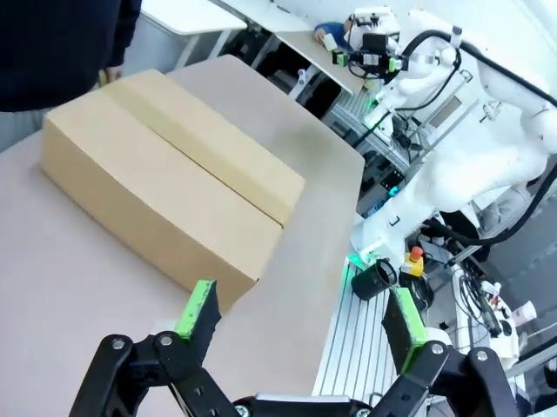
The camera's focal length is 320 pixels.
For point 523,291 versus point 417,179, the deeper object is point 523,291.
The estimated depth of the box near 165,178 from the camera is 0.38 m.
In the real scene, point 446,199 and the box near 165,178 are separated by 0.64 m, point to point.
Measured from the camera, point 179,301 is 0.40 m away.
